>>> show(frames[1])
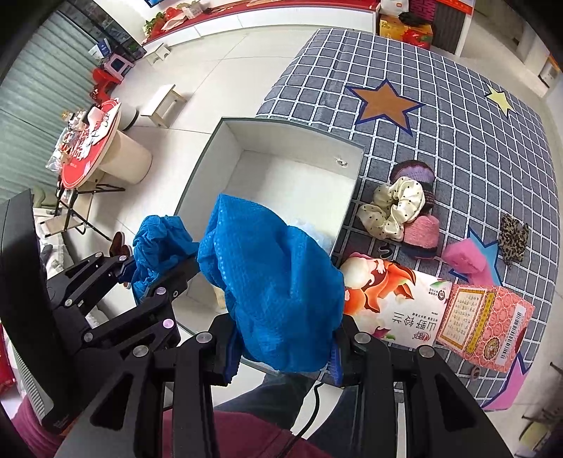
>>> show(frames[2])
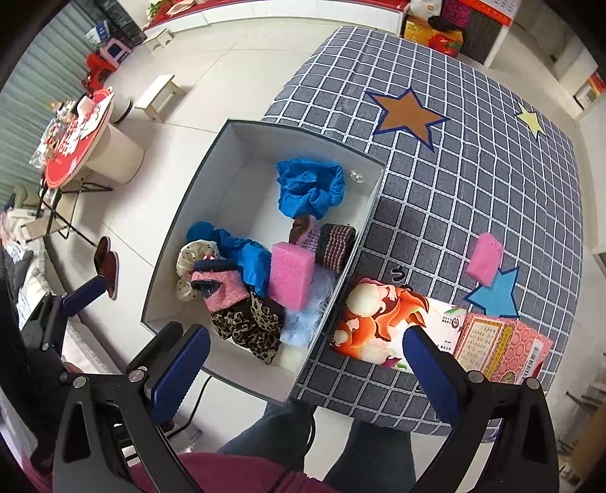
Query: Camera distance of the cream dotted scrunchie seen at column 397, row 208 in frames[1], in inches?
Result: ~9.8in.
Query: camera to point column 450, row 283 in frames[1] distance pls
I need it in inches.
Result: ~8.3in.
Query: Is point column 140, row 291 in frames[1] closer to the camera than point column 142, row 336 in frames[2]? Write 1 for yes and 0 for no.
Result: 1
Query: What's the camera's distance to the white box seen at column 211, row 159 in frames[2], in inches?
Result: ~10.0in.
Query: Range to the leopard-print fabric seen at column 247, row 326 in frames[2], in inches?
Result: ~10.1in.
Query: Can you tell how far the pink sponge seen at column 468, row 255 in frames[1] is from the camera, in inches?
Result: ~7.9in.
